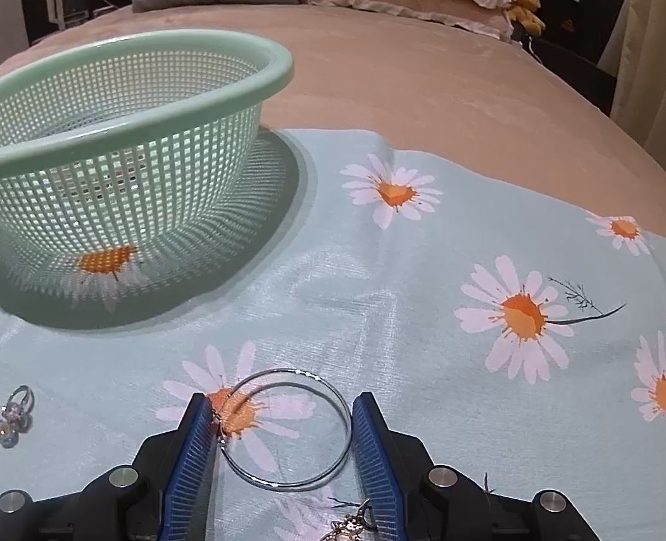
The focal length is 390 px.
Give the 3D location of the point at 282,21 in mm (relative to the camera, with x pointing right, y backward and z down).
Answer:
(-83, -674, -512)

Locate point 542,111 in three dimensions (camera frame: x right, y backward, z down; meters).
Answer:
(0.278, -0.426, -0.210)

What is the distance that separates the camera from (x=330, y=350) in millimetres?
145

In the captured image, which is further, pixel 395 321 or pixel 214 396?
pixel 395 321

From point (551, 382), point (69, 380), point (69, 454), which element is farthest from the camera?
point (551, 382)

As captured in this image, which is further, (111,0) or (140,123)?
(111,0)

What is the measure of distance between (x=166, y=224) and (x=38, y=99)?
17.0 centimetres

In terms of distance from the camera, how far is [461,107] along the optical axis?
360 millimetres

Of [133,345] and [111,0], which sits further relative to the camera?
[111,0]

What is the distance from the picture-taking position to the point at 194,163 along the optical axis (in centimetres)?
14.9

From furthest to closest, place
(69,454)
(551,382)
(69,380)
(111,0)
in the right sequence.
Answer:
(111,0), (551,382), (69,380), (69,454)

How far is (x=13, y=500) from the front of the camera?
4.9 centimetres

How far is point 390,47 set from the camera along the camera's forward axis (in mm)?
549

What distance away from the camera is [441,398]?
0.133 meters

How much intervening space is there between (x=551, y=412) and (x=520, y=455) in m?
0.026

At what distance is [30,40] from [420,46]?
225.5 centimetres

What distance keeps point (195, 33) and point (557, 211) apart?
27.6 centimetres

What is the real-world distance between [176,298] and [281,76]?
4.20 inches

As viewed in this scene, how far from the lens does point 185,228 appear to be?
18.4cm

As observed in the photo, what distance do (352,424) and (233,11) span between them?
1.005 meters

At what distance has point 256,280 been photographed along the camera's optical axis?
0.548 feet

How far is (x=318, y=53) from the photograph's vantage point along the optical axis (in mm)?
457

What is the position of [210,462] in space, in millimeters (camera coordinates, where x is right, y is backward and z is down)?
(-38, -108, 61)
